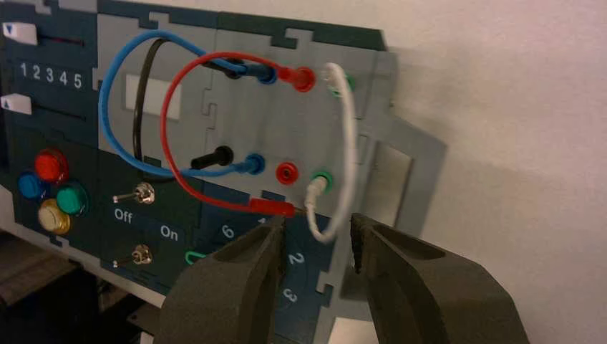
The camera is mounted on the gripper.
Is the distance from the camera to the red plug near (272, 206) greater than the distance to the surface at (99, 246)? no
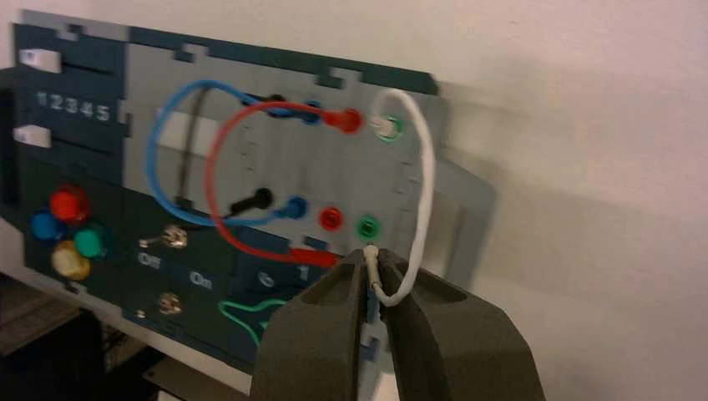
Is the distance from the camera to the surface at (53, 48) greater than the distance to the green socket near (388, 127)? yes
